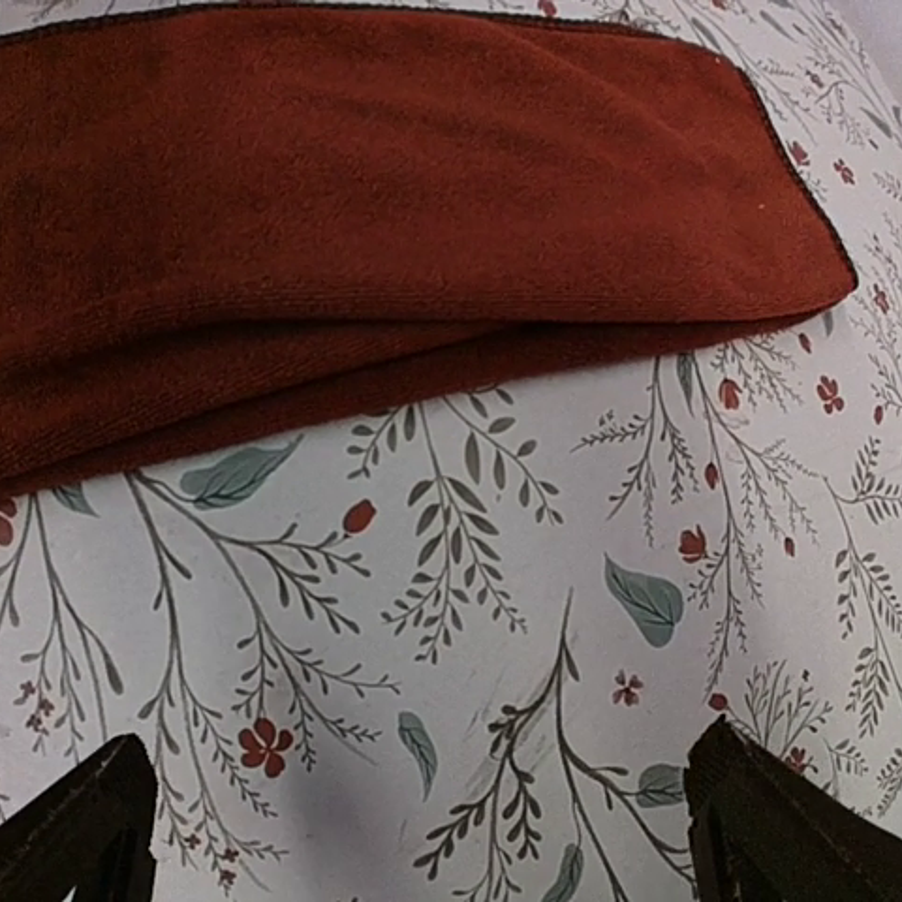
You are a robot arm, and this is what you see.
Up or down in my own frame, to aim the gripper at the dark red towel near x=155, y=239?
Up.
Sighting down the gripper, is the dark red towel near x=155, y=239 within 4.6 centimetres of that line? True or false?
False.
